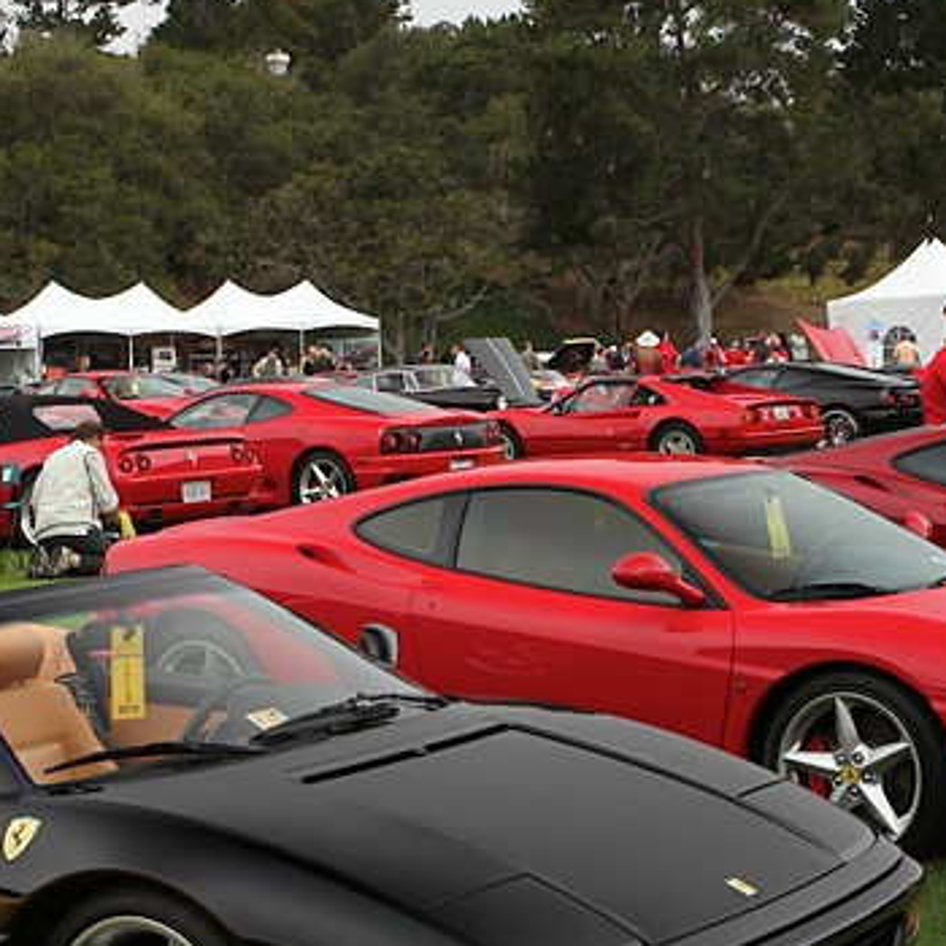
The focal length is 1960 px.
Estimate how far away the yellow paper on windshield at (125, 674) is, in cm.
462.9
